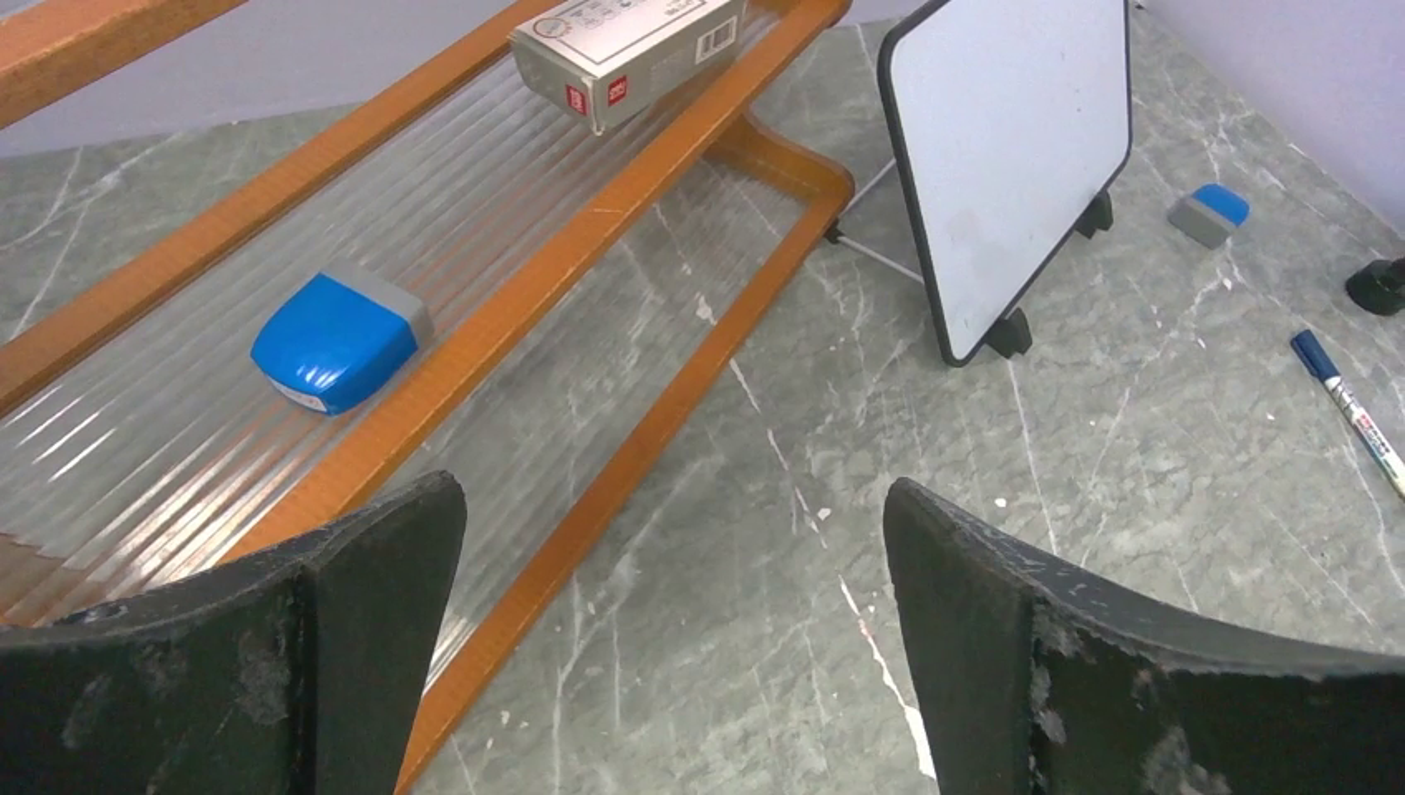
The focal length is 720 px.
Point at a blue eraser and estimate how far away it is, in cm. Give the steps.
Position in the image: (337, 338)
Edge pixels: (285, 393), (393, 285)
Size in pixels = sqrt((393 - 285)^2 + (393 - 285)^2) = 153 px
True size: about 5.3 cm
Depth = focal length * true size / size in pixels = 720 * 5.3 / 153 = 24.9 cm
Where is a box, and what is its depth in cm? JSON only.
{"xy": [627, 48], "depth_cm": 33.2}
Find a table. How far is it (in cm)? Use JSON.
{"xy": [746, 663], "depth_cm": 37.6}
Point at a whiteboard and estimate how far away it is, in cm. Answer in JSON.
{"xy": [1009, 151], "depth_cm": 44.3}
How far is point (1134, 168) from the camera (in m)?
0.619
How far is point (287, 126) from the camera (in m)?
0.555
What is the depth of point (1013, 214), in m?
0.463
